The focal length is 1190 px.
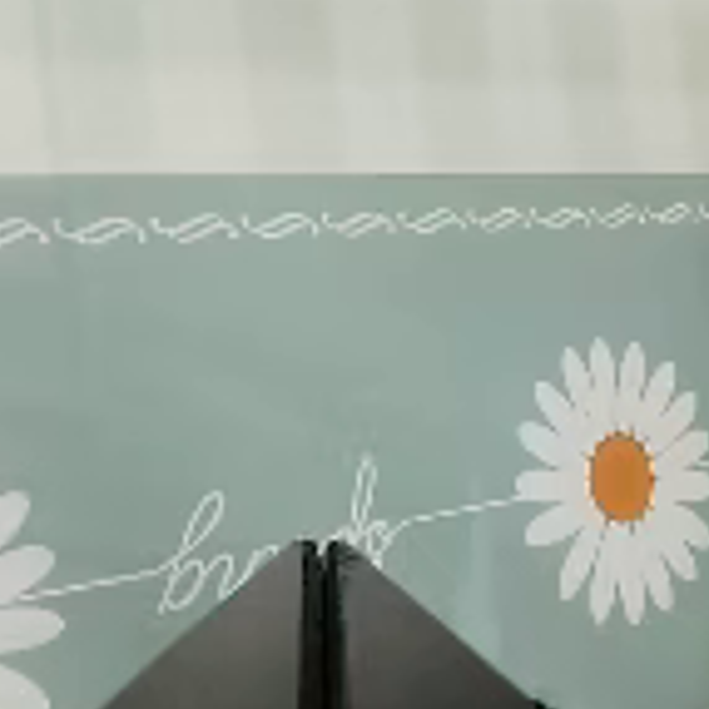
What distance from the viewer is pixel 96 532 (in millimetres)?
384

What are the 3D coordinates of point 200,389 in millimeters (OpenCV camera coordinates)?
(-53, 12, 411)

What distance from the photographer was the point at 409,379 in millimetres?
460

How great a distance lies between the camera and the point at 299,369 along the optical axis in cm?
43.4

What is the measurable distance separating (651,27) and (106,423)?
331mm

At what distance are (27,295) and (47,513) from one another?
7.0 centimetres

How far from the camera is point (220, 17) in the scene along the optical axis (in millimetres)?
436

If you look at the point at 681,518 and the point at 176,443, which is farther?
the point at 681,518

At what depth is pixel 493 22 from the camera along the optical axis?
0.51 m

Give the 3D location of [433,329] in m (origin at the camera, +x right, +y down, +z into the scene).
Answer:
(0.031, -0.010, 0.470)

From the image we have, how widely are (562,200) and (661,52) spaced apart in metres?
0.10

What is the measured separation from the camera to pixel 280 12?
451 millimetres

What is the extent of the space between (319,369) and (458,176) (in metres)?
0.11

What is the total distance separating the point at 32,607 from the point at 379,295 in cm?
17.4

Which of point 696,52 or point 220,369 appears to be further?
point 696,52

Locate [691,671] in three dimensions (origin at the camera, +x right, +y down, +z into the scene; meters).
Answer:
(0.149, 0.140, 0.522)

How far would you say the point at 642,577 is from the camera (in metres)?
0.51

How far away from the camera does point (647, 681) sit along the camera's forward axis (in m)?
0.51

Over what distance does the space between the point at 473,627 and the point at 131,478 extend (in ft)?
0.50

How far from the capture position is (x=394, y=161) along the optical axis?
0.47 metres
